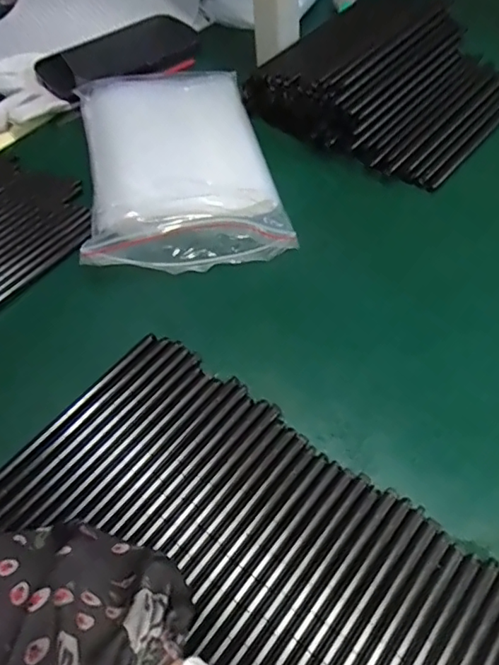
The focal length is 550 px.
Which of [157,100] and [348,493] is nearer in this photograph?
[348,493]

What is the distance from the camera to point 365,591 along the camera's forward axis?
0.265 m

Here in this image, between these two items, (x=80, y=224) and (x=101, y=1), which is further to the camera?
(x=101, y=1)

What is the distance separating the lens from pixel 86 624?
200mm

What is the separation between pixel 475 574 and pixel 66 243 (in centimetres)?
35.2

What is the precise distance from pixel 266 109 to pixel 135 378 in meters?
0.283

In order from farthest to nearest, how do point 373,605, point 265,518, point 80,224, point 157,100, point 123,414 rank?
point 157,100 > point 80,224 > point 123,414 > point 265,518 > point 373,605

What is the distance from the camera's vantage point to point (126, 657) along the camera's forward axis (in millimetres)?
193

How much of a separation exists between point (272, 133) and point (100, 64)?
0.246 metres

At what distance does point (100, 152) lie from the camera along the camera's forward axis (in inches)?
17.29

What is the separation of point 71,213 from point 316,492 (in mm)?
302

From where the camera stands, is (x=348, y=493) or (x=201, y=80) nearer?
(x=348, y=493)

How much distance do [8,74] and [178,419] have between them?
0.445 meters

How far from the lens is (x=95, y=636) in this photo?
199mm

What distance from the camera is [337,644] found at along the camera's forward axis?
0.253m

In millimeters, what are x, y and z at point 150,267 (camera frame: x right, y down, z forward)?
(-72, -47, 394)

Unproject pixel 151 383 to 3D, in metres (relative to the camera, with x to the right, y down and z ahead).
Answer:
(-0.061, 0.032, 0.341)

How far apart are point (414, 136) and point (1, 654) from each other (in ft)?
1.458

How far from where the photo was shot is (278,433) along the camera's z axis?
0.317 m

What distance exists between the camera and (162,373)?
0.344m

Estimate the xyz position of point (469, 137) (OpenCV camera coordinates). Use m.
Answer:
(0.188, -0.167, 0.463)

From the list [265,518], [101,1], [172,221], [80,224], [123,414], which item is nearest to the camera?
[265,518]

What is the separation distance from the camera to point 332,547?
0.278 m
